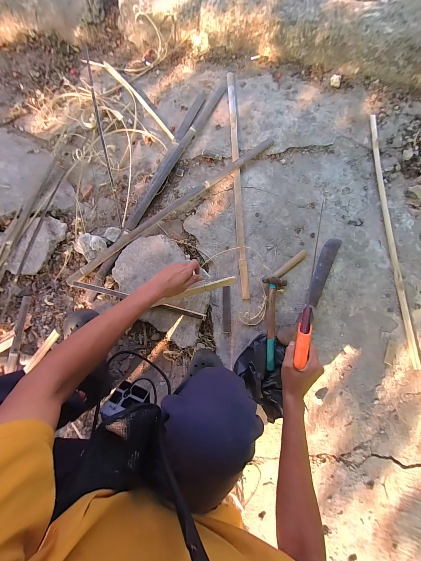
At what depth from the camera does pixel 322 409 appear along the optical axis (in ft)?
2.166

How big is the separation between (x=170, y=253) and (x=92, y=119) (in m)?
0.637

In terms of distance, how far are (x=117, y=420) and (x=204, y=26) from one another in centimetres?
133.7

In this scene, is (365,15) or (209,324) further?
(365,15)

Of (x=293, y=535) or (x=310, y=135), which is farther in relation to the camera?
(x=310, y=135)

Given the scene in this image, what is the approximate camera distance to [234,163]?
2.629 feet

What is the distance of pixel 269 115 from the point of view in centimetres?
84.7

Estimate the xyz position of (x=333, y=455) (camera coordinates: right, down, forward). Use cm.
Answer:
(35.9, 51.3, 64.3)

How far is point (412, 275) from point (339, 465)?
25.38 inches

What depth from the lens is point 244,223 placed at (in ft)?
2.539

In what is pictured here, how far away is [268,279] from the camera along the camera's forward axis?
693 mm

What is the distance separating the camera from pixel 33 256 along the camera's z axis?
0.731 metres

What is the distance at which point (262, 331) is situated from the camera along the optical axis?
694 mm

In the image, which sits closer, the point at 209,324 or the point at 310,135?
the point at 209,324

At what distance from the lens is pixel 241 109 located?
33.81 inches

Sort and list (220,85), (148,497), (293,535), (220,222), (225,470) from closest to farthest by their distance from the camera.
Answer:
(225,470) < (148,497) < (293,535) < (220,222) < (220,85)

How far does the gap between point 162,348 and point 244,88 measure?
1.044 meters

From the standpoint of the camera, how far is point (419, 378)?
26.43 inches

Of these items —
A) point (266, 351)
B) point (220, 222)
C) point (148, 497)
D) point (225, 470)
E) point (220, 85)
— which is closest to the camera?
point (225, 470)

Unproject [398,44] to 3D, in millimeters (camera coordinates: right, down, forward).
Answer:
(698, -877, 816)

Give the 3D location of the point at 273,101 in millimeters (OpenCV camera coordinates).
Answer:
(248, -705, 865)

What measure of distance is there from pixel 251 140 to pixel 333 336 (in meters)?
0.762

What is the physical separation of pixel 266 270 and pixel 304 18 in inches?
37.85
